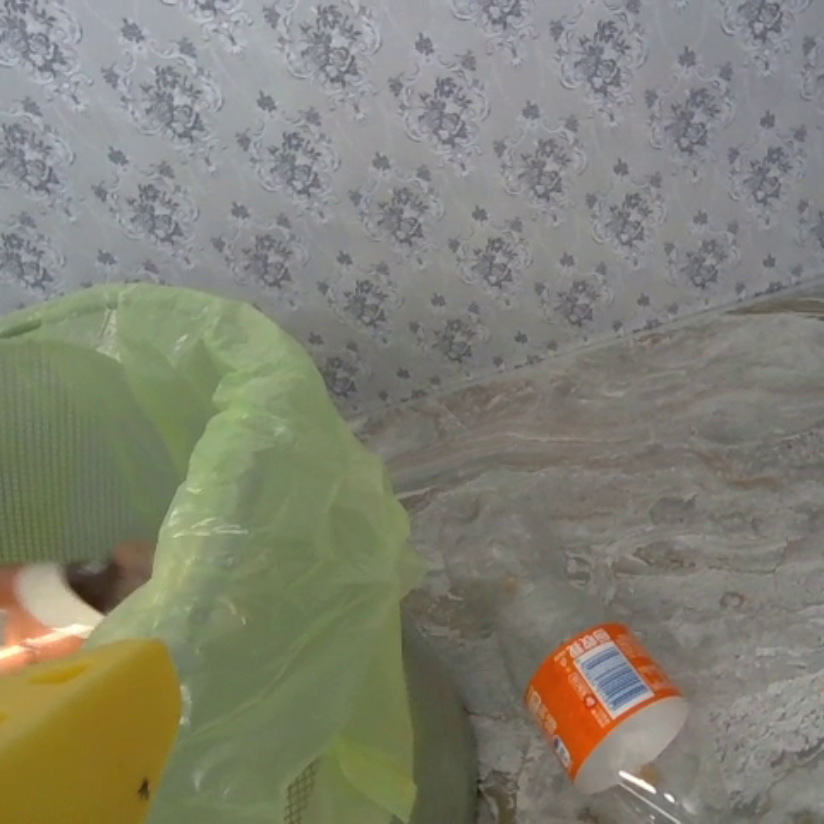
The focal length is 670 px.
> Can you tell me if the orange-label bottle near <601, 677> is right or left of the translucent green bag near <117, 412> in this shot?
Right.
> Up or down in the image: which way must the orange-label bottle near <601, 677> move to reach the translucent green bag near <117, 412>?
Up.
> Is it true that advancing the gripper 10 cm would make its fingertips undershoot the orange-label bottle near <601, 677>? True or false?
True.
